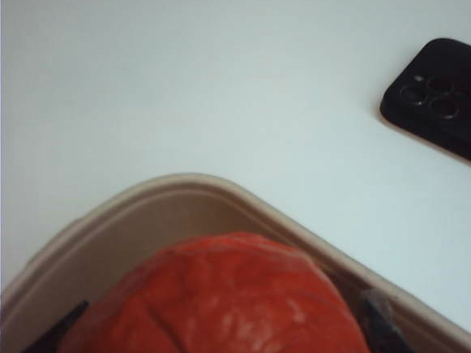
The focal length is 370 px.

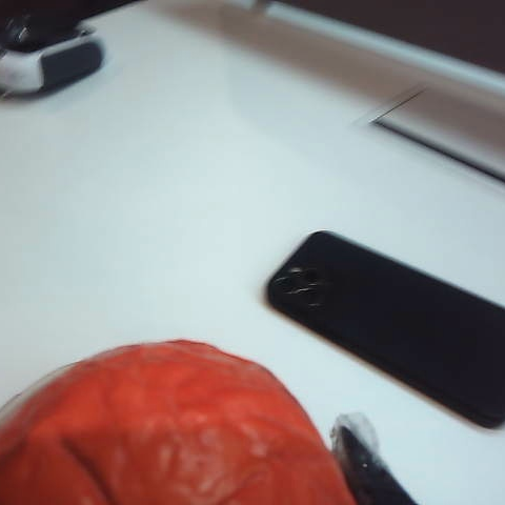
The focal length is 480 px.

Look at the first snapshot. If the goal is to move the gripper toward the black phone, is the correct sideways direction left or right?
Right
